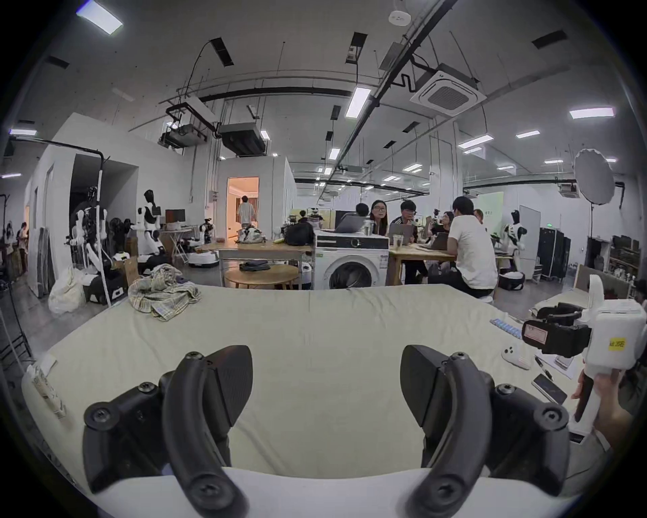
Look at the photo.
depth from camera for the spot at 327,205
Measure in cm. 830.6 centimetres
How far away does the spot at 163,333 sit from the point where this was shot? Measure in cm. 47.2 centimetres
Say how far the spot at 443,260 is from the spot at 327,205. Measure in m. 7.285 metres
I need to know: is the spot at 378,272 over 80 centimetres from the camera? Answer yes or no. yes
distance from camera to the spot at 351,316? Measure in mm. 763 millimetres
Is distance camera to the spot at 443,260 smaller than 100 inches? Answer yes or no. yes
